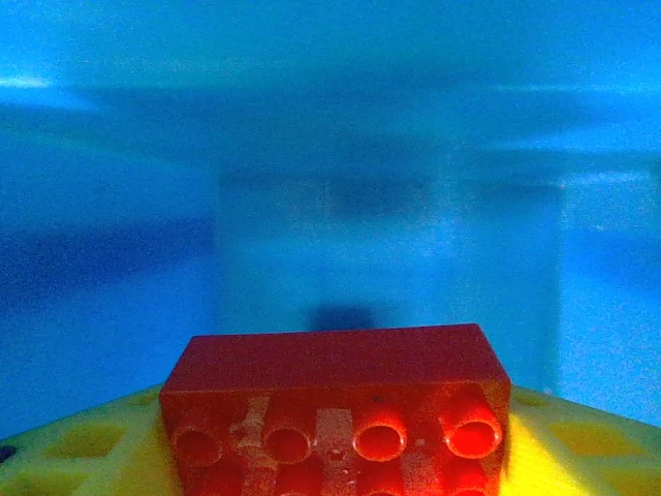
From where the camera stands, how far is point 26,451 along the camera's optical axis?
0.062 metres

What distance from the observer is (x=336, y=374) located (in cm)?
7.5

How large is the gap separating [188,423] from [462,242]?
109 millimetres

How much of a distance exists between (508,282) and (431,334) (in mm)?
75

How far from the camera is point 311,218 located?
0.147 metres

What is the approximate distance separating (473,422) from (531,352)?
0.304 feet

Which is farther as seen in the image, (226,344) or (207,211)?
(207,211)

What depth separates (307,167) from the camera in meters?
0.135

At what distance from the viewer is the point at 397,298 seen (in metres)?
0.150

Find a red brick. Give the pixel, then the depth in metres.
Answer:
(336, 398), 0.072 metres

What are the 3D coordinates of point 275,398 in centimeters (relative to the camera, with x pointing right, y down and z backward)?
(-1.0, 2.6, -7.3)

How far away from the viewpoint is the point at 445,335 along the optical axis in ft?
0.277

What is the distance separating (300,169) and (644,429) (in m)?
0.111

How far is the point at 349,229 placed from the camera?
0.147m

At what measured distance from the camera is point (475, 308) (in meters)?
0.148

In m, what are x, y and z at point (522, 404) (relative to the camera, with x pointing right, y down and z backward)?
(0.036, 0.029, -0.076)

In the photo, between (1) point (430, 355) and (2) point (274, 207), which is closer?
(1) point (430, 355)

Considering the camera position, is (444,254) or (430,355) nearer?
(430,355)
